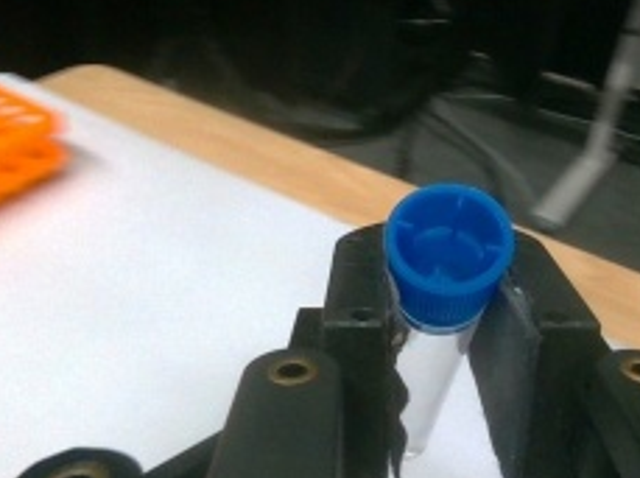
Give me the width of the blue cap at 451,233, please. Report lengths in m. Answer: 0.017
